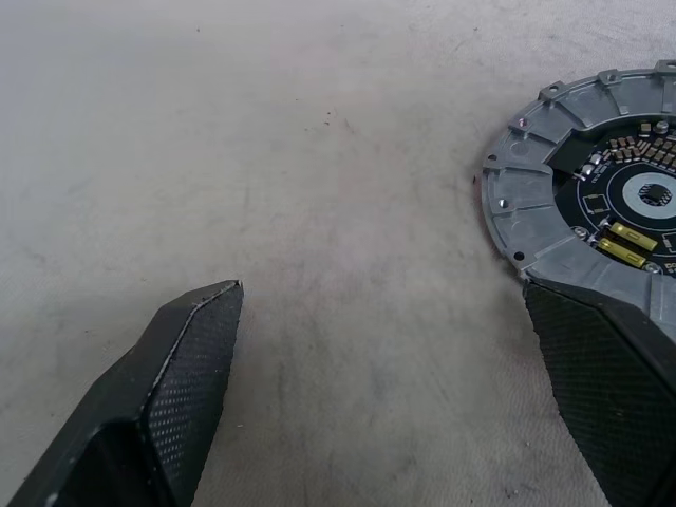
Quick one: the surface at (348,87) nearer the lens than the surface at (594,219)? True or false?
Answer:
false
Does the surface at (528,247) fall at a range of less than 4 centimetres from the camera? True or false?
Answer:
false
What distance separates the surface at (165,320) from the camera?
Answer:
About 7.7 centimetres.
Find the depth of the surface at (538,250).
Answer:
Approximately 10.2 centimetres.
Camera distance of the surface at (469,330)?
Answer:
Somewhere near 9.3 centimetres.
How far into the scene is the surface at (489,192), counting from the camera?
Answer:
Estimated at 11.2 centimetres.
